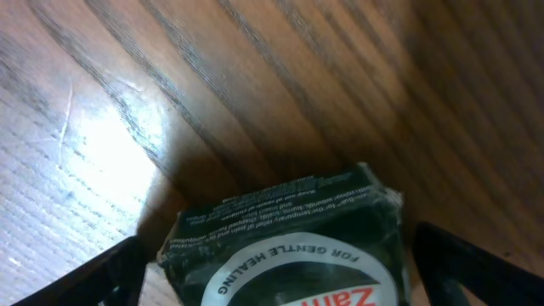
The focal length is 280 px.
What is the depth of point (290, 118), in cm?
8.4
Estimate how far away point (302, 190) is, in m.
0.08
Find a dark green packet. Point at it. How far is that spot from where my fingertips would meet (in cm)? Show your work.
Where the fingertips would meet: pixel (268, 253), depth ≈ 9.5 cm
Dark green packet: pixel (295, 245), depth ≈ 6.9 cm
Forward = object depth - fingertip depth = 6.9 - 9.5 = -2.6 cm
Right of the fingertips ≈ 0.7 cm
Down from the fingertips ≈ -1.1 cm
Total distance = √(forward² + right² + down²) = √((-2.6)² + 0.7² + (-1.1)²) = 2.9 cm
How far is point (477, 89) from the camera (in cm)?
8.2
